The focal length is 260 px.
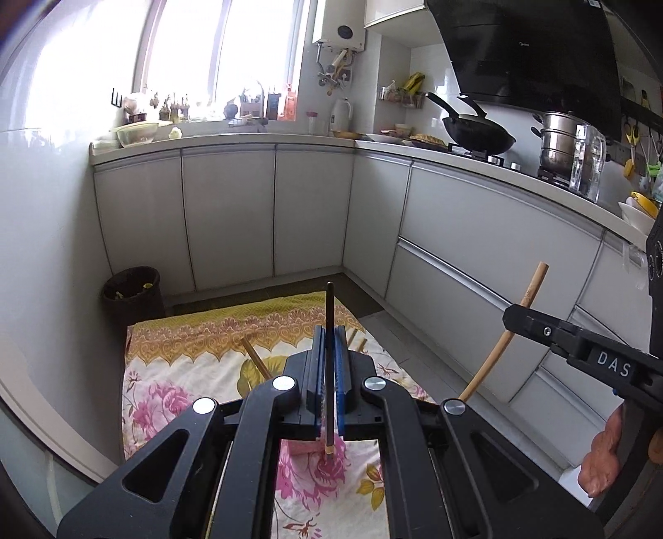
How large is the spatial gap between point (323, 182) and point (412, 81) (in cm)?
96.0

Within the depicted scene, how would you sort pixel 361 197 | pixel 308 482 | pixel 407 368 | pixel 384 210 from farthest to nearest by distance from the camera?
pixel 361 197, pixel 384 210, pixel 407 368, pixel 308 482

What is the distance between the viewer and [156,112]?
101.5 cm

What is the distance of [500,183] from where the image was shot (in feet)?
1.98

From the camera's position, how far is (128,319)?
2.229 ft

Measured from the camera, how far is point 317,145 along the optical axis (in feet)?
3.53

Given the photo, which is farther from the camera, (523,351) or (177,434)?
(523,351)

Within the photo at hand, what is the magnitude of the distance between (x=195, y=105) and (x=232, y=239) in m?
0.96

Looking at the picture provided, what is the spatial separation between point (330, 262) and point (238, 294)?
0.54m

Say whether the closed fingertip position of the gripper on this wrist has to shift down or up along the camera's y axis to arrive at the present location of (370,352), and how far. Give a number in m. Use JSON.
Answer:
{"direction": "down", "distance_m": 0.161}

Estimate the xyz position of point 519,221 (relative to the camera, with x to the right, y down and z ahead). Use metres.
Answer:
(0.538, -0.143, 0.576)

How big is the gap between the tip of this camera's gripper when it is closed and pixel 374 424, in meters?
0.07

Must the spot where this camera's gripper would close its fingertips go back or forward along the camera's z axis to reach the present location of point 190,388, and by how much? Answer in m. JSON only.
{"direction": "forward", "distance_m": 0.295}

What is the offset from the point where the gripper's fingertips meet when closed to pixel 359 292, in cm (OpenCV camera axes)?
(15.2, 8.4, 127.5)

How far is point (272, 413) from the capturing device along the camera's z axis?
6.1 centimetres

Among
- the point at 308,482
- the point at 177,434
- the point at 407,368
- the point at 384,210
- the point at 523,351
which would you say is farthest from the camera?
the point at 384,210

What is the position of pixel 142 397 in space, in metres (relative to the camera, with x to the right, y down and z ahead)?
(-0.384, 0.256, 0.366)

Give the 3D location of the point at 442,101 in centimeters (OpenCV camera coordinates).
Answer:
(39.1, -60.0, 69.4)

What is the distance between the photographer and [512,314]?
140 millimetres

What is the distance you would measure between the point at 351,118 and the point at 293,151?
2.548 feet

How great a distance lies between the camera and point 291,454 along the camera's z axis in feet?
1.14

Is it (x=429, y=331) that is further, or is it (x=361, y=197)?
(x=361, y=197)

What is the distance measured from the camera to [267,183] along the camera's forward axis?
1048mm

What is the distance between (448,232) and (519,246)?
27.2cm

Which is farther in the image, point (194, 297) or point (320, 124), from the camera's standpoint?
point (320, 124)

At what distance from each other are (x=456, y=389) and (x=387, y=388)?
99.3cm

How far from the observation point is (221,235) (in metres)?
1.05
